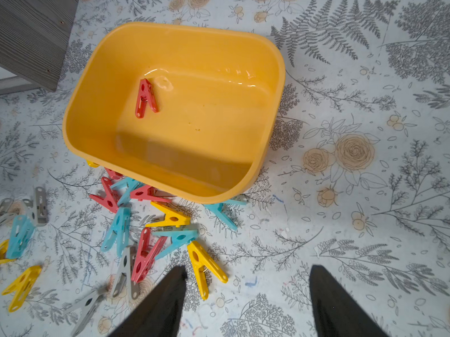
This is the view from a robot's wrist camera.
Operator: Numbering the items starting from the image's right edge, which gets number 1, the yellow pin at (31, 274) or the red clothespin at (146, 96)?
Robot: the red clothespin
Operator: Suppose an object were set at the exact midpoint of the yellow pin at (31, 274) and the red clothespin at (146, 96). Would it show up left of the yellow pin at (31, 274) in the image?
Robot: no
